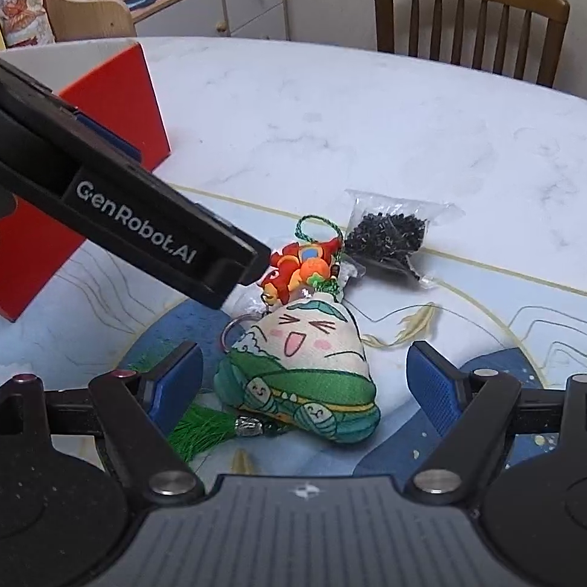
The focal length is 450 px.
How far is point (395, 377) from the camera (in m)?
0.223
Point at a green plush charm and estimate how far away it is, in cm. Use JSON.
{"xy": [298, 368], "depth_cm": 18.7}
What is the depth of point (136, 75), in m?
0.319
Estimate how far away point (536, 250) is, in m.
0.275
